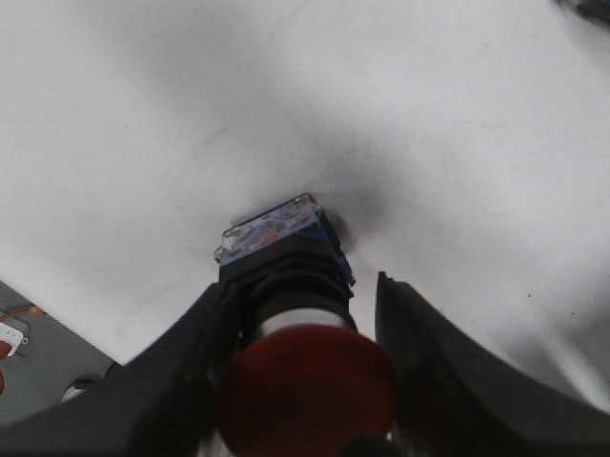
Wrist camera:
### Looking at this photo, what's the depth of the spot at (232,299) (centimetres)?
11.6 cm.

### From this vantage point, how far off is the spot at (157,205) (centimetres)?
15.7 cm.

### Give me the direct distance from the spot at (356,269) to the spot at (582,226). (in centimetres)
8.2 cm.

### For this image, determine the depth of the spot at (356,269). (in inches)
6.7 in.

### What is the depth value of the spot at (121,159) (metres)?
0.151 m.

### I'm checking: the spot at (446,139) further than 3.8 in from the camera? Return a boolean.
True

